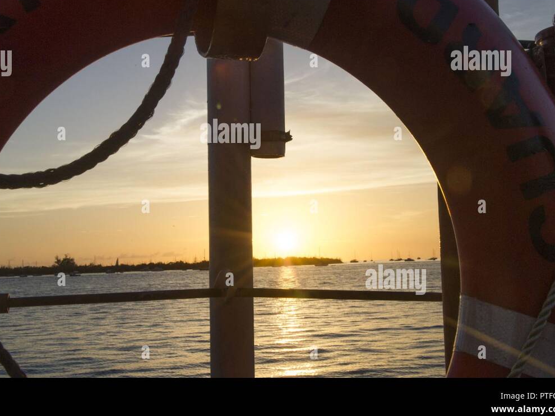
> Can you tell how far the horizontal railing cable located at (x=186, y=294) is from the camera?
The depth of the horizontal railing cable located at (x=186, y=294) is 105.4 cm.
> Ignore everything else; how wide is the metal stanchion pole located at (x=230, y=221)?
To grasp the metal stanchion pole located at (x=230, y=221), the gripper must open about 4.8 cm.
